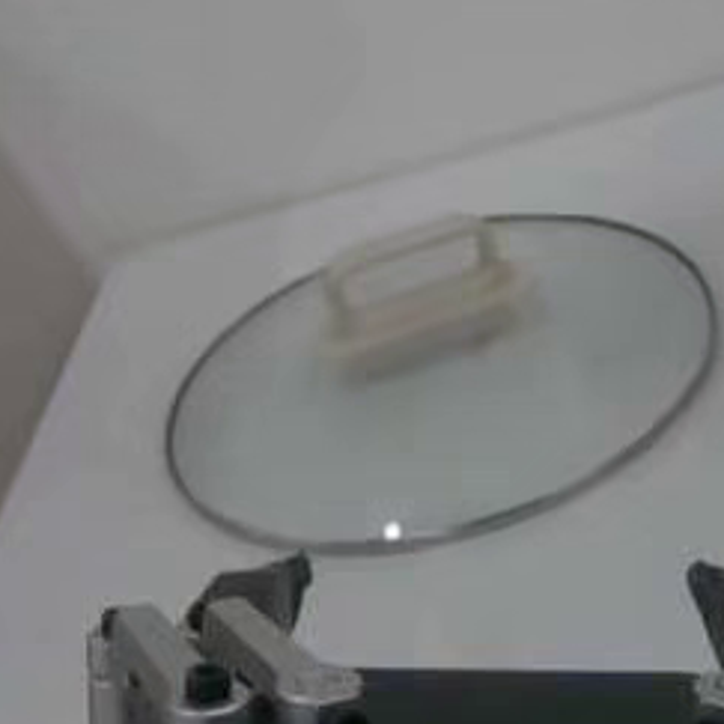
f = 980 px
Check the length of the lid near x=466, y=370. 27.4 cm
Along the viewing direction, how far away is the lid near x=466, y=370? 47.9 cm
